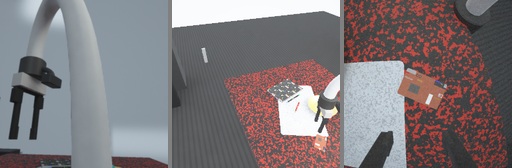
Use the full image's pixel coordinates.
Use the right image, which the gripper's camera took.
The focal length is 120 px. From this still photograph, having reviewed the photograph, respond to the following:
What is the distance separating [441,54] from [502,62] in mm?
1284

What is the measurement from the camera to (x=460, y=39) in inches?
9.81

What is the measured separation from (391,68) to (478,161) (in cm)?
31.4

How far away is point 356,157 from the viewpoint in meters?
0.226

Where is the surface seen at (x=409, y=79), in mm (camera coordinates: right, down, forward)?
(-36, -9, 237)

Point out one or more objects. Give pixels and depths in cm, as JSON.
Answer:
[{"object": "card", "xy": [421, 88], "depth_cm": 24.1}]

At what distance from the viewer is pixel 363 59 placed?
0.225m

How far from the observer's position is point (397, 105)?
0.236m

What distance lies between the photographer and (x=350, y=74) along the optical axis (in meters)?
0.221

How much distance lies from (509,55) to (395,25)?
146.3 centimetres

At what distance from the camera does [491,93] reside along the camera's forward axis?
0.861 feet

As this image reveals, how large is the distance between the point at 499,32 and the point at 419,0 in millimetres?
1369

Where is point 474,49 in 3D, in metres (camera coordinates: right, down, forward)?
(0.104, -0.076, 0.254)

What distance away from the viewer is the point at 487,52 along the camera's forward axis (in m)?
1.189

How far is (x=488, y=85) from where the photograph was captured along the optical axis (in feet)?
0.856
